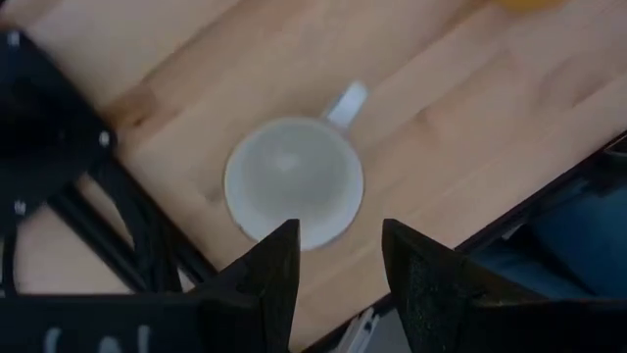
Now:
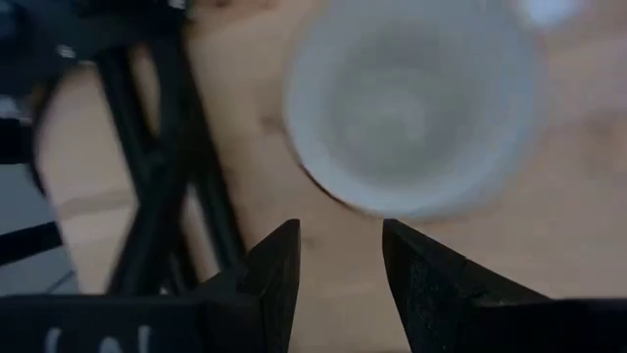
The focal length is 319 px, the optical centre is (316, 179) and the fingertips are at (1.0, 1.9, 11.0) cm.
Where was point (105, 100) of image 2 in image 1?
[68, 227]
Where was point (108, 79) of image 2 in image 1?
[65, 211]
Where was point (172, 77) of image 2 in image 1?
[124, 193]
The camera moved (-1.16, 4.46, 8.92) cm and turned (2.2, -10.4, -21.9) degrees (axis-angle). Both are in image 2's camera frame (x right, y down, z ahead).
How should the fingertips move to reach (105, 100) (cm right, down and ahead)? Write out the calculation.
Same point in image 1: (68, 227)
Lens distortion: small
Corrected for the turn = (68, 227) rotated by (-2.2, 10.4, 21.9) degrees = (147, 158)
Disparity in y = 158 - 100 = 58 px
Pixels from centre = 158 - 179 = -21 px
Depth = (focal length · move down - pixels from centre · move ahead) / disparity = (319 · 4.46 - (-21) · 8.92) / 58 = (1422.74 - (-187.32)) / 58 = 1610.06 / 58 = 27.8 cm
Right of the camera ≈ -18.6 cm
Down from the camera ≈ -7.0 cm
Offset = (right, down, depth) - fingertips = (-18.6, -7.0, 27.8) - (1.0, 1.9, 11.0) = (-19.6, -8.9, 16.8) cm
Between the fingers? no
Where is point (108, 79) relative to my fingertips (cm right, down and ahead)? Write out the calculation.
Same point in image 1: (65, 211)
Lens distortion: small
Corrected for the turn = (65, 211) rotated by (-2.2, 10.4, 21.9) degrees = (150, 144)
Disparity in y = 144 - 79 = 65 px
Pixels from centre = 144 - 179 = -35 px
Depth = (focal length · move down - pixels from centre · move ahead) / disparity = (319 · 4.46 - (-35) · 8.92) / 65 = (1422.74 - (-312.2)) / 65 = 1734.94 / 65 = 26.7 cm
Right of the camera ≈ -17.7 cm
Down from the camera ≈ -8.5 cm
Offset = (right, down, depth) - fingertips = (-17.7, -8.5, 26.7) - (1.0, 1.9, 11.0) = (-18.7, -10.4, 15.7) cm
Between the fingers? no
